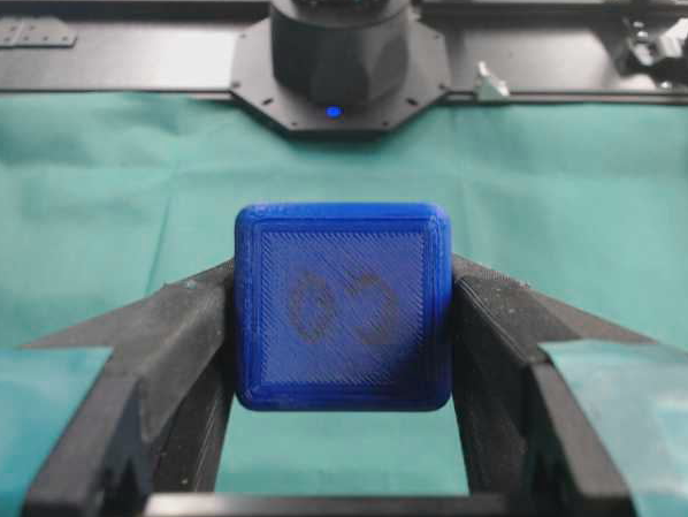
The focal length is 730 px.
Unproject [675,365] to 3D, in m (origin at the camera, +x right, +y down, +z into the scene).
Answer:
(0.045, 0.014, 0.100)

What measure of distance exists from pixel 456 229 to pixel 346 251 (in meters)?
0.43

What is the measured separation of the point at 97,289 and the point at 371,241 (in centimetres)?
41.8

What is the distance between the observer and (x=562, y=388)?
0.323 ft

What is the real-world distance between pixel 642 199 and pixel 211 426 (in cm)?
52.9

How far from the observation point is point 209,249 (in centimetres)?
54.5

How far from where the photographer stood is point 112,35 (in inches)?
28.58

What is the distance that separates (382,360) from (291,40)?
50.2 centimetres

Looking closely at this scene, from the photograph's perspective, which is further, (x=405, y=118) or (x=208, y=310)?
(x=405, y=118)

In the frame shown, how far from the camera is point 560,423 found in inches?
3.61

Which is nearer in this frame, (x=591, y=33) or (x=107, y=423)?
(x=107, y=423)

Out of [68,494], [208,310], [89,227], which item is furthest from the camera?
[89,227]

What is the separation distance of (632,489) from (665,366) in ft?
0.07

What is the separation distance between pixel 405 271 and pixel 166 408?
5.5 cm

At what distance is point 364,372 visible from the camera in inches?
5.61

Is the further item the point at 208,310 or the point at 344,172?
the point at 344,172

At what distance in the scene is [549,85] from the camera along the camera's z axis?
0.68 meters

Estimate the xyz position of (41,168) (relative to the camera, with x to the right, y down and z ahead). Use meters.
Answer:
(-0.248, -0.074, 0.595)

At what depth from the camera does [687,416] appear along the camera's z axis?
0.09m

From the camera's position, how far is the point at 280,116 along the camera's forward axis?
613 millimetres

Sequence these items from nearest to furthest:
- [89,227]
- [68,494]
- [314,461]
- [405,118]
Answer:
[68,494] → [314,461] → [89,227] → [405,118]

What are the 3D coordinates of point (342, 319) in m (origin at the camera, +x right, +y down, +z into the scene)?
(0.000, 0.012, 0.143)

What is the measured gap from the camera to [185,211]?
56.9cm
